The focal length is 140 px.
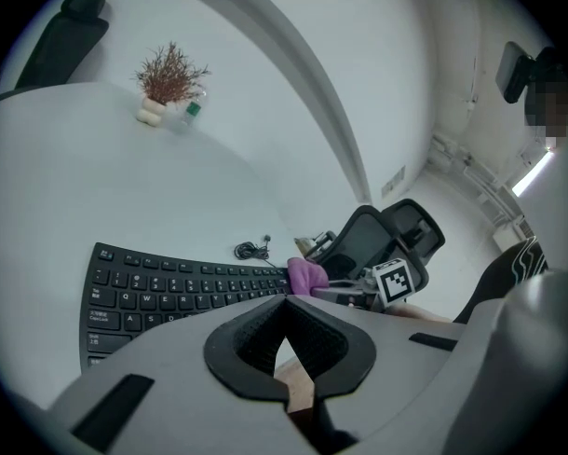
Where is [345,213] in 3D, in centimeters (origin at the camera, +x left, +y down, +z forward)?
(-96.7, -22.5, 209.5)

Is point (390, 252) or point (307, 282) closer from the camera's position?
point (307, 282)

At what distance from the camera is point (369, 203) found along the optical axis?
2.12m

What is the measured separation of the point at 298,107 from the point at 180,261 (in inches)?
42.13

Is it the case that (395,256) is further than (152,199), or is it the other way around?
(395,256)

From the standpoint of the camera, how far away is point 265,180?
1.10 meters

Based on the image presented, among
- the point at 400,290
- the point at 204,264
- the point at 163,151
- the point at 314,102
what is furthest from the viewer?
the point at 314,102

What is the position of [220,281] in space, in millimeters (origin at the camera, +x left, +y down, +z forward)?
(82, 70, 167)

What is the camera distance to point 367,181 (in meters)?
1.50

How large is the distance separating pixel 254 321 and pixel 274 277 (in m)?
0.19

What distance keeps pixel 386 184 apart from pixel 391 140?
2.569ft

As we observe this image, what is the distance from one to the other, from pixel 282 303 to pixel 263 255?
205 millimetres

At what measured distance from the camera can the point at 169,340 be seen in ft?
0.14

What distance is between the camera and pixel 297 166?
1.13 metres

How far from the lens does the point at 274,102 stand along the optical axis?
0.69 meters

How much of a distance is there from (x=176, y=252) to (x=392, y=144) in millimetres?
1942

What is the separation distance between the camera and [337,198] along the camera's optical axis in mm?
1708

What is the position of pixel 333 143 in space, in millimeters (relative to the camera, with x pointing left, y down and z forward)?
(-437, -738, 1090)

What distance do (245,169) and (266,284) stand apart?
2.224 ft

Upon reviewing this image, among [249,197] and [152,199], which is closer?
[152,199]

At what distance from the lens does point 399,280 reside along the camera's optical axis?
198mm

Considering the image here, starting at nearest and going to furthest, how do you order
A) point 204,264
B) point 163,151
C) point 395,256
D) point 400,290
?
point 204,264 < point 400,290 < point 163,151 < point 395,256

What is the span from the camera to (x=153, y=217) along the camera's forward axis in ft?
0.52
